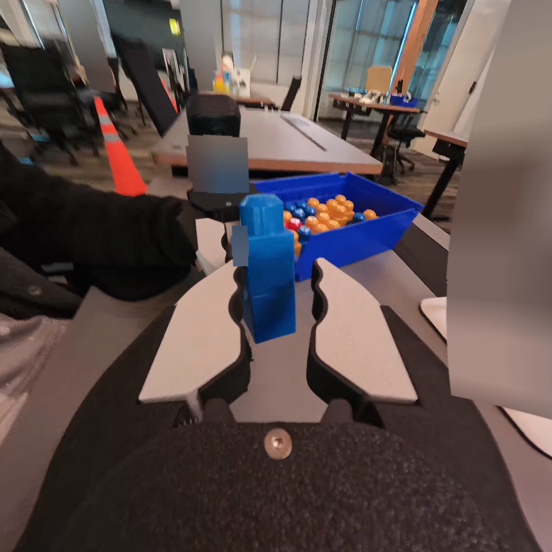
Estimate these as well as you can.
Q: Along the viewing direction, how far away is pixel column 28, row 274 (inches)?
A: 11 in
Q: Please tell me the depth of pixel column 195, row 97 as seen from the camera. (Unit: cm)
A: 20 cm
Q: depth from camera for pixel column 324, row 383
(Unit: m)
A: 0.07 m
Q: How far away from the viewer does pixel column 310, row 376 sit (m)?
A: 0.08 m
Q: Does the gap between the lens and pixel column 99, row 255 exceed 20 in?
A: no
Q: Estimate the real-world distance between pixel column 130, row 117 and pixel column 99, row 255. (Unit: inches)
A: 227 in
